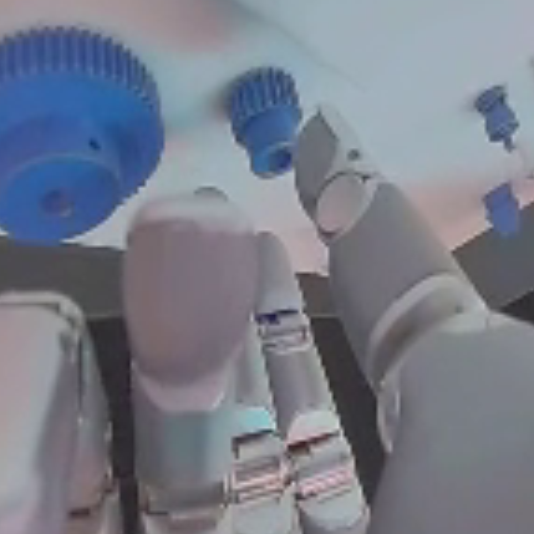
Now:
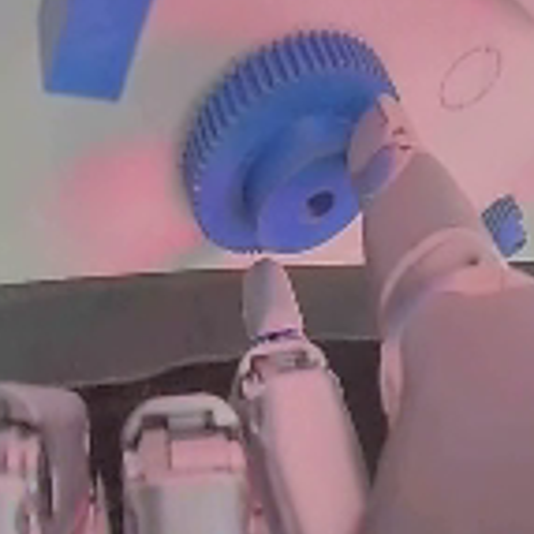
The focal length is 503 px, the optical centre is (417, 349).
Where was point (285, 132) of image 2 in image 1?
[20, 130]
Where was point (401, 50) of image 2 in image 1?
[170, 62]
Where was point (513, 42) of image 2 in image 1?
[307, 70]
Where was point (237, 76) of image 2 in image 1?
out of view
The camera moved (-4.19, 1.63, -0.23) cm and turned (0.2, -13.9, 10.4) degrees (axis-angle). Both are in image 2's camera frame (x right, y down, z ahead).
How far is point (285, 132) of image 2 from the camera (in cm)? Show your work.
In image 1: (20, 130)
Lens distortion: too large to triangulate
Estimated depth ≈ 11.3 cm
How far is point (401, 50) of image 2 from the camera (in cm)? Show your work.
In image 1: (170, 62)
Lens distortion: too large to triangulate
Estimated depth ≈ 13.1 cm
